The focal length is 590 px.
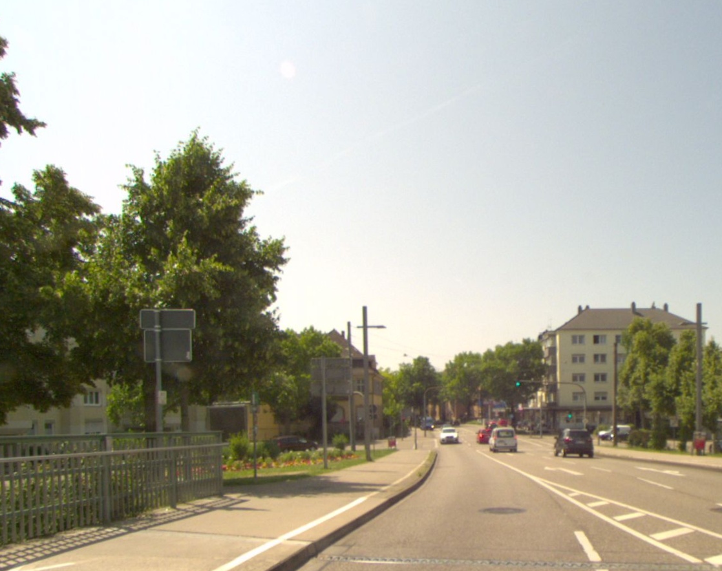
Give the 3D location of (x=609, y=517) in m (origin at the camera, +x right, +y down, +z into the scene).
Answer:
(4.16, 3.77, 8.74)

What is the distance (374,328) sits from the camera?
29354 mm

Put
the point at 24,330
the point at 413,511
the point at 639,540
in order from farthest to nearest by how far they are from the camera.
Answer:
1. the point at 24,330
2. the point at 413,511
3. the point at 639,540

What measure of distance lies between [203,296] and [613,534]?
10.6m

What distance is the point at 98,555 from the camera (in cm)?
727

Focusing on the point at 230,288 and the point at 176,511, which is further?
the point at 230,288

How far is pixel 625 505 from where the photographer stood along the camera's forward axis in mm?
10004

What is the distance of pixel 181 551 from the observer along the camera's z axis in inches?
286

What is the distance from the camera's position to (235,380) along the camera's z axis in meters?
15.9

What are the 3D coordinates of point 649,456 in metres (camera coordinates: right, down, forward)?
(14.78, 8.40, 26.99)

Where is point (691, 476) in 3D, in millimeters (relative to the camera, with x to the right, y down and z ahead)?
(10522, 5809, 16439)

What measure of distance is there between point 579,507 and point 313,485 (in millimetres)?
7418

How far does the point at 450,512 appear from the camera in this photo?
1043cm

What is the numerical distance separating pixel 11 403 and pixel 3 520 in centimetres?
1317

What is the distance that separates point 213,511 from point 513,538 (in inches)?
222

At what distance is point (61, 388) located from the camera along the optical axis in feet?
64.4

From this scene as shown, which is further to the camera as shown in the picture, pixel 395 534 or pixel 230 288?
pixel 230 288

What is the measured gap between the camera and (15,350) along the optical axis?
1695 cm

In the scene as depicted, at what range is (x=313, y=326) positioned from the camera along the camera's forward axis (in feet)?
237

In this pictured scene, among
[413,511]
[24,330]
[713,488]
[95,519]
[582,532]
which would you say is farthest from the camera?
[24,330]

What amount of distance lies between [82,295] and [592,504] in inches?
464

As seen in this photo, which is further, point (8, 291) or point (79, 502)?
point (8, 291)

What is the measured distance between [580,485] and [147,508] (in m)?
10.1
